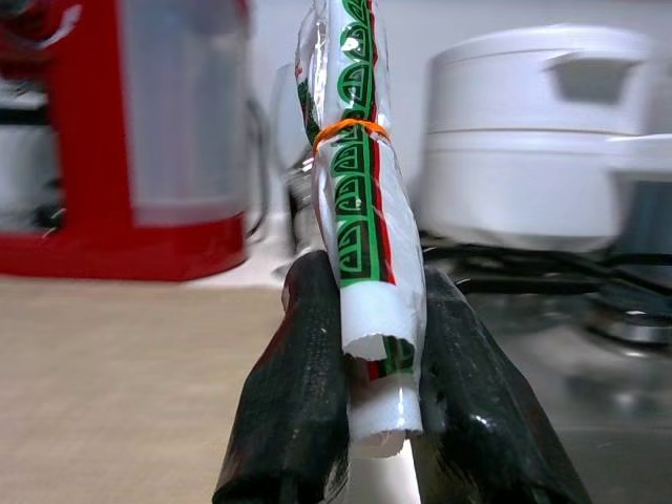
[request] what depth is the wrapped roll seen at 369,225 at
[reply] About 2.8in
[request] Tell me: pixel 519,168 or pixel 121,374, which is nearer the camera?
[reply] Pixel 121,374
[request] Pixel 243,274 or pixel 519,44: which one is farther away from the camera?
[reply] Pixel 243,274
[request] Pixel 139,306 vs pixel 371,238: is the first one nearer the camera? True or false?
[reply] False
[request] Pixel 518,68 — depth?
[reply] About 13.0in
